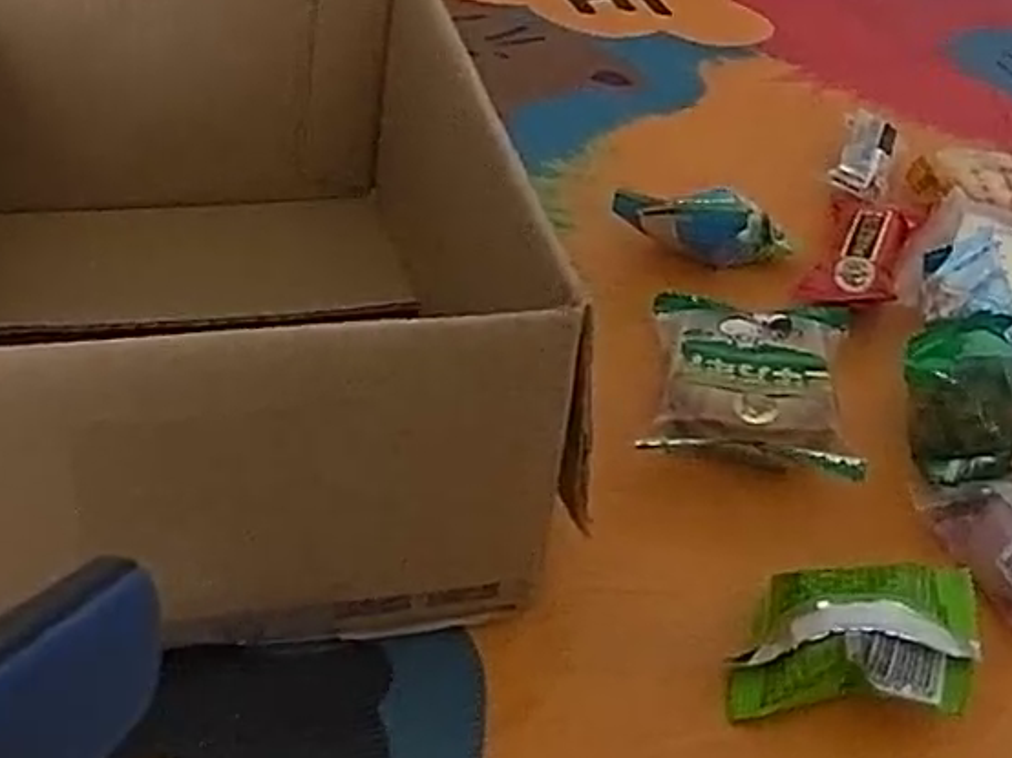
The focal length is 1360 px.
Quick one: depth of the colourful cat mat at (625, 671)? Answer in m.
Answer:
0.318 m
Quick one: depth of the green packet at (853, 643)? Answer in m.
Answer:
0.304 m
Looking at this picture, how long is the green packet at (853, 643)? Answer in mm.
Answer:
57 mm
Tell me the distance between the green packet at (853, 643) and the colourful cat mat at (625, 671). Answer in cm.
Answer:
5.6 cm
